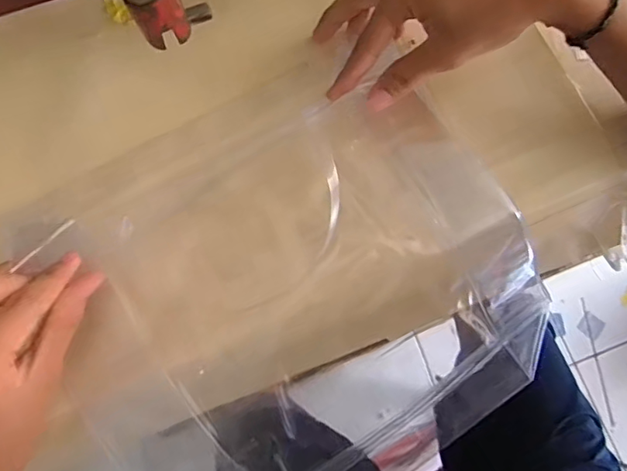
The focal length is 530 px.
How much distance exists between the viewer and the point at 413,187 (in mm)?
329

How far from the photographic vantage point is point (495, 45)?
0.903 feet

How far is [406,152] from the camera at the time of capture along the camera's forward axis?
33.8cm

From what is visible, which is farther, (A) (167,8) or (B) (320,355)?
(B) (320,355)

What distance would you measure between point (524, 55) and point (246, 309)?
254 mm

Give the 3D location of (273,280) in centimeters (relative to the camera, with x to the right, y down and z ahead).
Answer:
(-2.2, 2.5, 32.2)

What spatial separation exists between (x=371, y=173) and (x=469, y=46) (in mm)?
100

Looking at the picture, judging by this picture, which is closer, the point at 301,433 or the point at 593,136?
the point at 593,136

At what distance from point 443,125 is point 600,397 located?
41.65 inches

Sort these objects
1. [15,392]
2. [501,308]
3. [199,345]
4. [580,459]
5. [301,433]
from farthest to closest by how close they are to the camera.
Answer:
1. [301,433]
2. [580,459]
3. [501,308]
4. [199,345]
5. [15,392]

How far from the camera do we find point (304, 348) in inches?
13.20

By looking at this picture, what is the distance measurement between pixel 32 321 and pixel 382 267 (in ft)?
0.61

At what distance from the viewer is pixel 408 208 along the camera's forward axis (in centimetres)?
32.7

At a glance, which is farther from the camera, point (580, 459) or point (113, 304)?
point (580, 459)

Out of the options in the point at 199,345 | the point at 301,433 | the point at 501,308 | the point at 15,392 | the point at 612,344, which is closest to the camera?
the point at 15,392

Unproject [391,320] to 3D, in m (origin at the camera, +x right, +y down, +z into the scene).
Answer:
(0.051, 0.052, 0.343)

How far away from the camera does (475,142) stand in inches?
13.22

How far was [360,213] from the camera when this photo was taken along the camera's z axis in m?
0.33

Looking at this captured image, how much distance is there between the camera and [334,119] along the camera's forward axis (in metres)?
0.34

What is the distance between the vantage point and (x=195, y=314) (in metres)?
0.33

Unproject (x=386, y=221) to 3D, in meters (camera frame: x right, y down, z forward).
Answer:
(0.046, -0.010, 0.327)

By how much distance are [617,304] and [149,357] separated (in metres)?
1.12

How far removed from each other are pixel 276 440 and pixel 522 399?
0.27 metres
